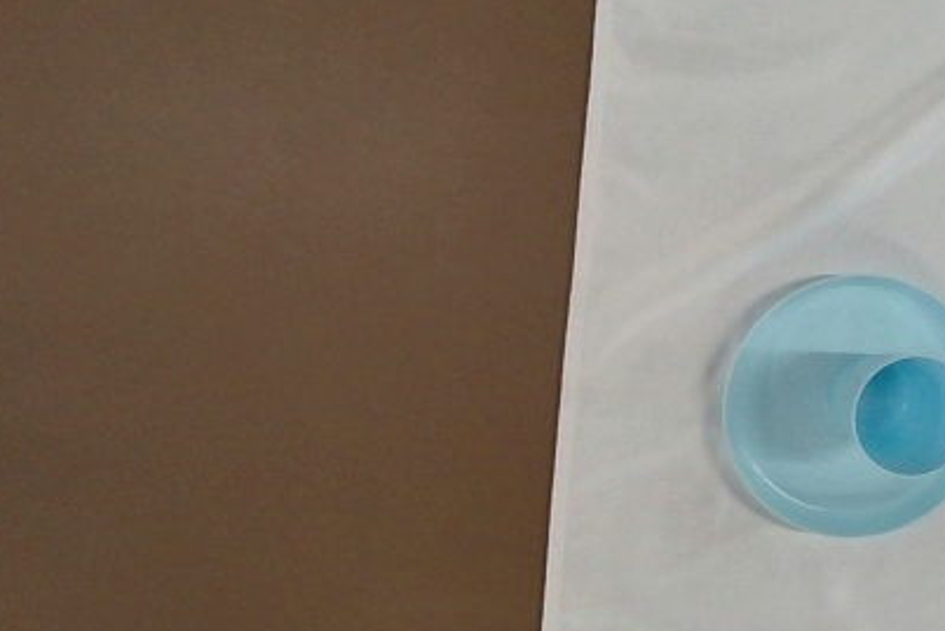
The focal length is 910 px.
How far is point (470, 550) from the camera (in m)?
0.658
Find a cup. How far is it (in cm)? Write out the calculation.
Position in the image: (913, 418)
Edges: (915, 357), (915, 475)
Apparent size = 475 - 357 = 118 px
Actual size ≈ 7.6 cm
Depth = focal length × actual size / apparent size = 910 × 7.6 / 118 = 58.6 cm
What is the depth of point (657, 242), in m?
0.626
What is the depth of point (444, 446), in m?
0.646
